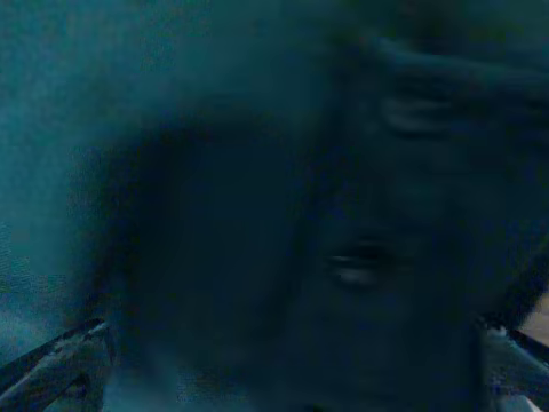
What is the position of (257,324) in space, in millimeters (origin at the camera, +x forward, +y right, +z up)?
(109, -5, -35)

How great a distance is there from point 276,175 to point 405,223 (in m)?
0.038

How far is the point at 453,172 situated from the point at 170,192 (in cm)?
8.1

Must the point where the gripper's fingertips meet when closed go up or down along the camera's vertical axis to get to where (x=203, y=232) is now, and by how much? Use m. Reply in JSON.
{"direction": "up", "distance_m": 0.026}

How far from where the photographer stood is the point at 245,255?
0.110m

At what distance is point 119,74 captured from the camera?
117 millimetres

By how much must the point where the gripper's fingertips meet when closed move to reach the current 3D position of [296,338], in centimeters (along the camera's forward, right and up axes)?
(1.1, 0.4, -0.4)

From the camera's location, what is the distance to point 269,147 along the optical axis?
0.353ft

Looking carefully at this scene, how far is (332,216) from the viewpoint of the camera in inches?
4.09

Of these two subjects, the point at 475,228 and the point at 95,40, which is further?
the point at 95,40

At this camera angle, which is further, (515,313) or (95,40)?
(95,40)

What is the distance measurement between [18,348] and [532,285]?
0.522 ft

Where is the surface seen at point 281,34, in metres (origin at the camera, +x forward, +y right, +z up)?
(0.106, 0.002, 0.049)

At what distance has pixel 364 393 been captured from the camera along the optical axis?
0.337ft

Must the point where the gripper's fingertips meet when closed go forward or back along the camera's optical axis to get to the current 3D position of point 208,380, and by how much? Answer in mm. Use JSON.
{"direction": "forward", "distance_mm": 18}

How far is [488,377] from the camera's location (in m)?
0.084

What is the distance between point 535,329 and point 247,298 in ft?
0.254

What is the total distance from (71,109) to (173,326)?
76mm

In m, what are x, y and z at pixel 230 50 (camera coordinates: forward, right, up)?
(0.109, -0.013, 0.045)

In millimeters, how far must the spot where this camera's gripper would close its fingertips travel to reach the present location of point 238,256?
27

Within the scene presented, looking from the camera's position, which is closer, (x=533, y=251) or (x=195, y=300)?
(x=533, y=251)

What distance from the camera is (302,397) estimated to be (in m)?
0.107

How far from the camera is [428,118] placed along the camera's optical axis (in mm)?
98

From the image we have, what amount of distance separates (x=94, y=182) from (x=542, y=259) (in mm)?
131

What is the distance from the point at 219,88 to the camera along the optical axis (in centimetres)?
11.0
